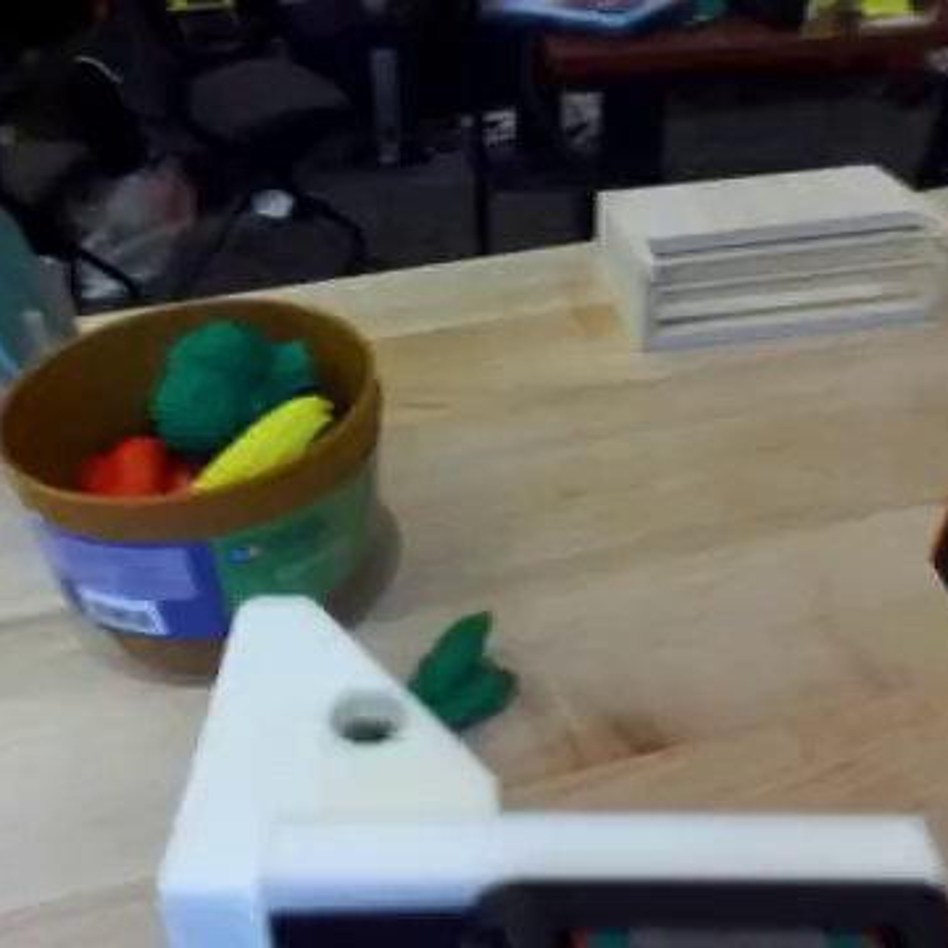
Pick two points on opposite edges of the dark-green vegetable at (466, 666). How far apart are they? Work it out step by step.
Actual span ≈ 3.7 cm
Edge pixels: (437, 637), (507, 708)
Span in the image = √((507 − 437)² + (708 − 637)²) = 100 px
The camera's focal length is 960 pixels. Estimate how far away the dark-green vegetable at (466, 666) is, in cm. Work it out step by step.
Distance = focal length × actual span ÷ span in the image = 960 × 3.7 ÷ 100 = 35.5 cm
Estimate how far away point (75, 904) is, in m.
0.30
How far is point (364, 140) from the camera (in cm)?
327.9
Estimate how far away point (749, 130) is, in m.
3.23
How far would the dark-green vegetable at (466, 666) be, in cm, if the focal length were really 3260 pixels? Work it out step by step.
Distance = focal length × actual span ÷ span in the image = 3260 × 3.7 ÷ 100 = 120.6 cm
